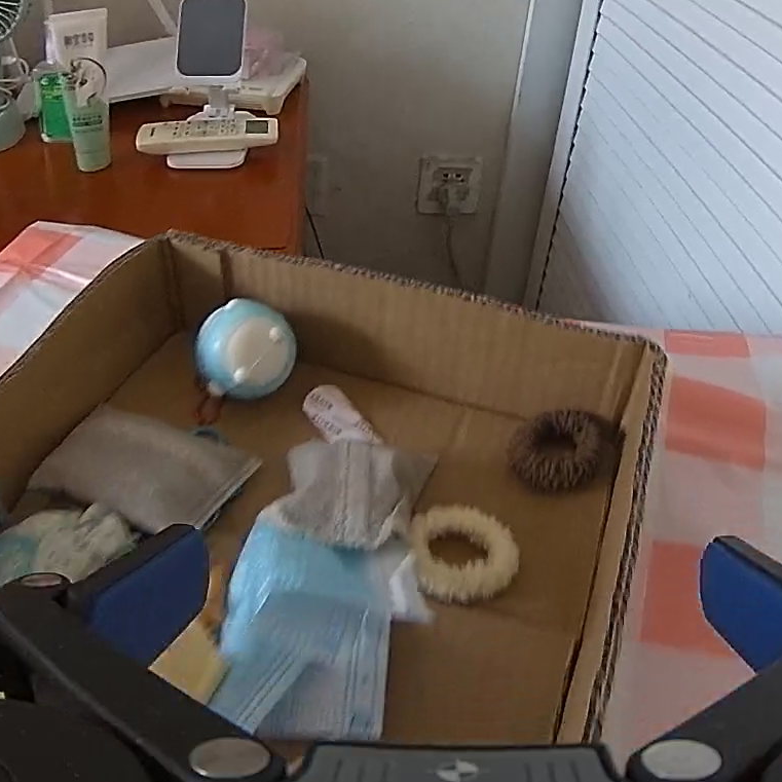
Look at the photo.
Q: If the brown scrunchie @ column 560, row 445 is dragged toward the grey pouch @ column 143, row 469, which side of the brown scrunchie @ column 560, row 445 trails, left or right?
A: Right
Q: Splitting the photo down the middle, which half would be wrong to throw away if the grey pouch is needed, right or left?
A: Left
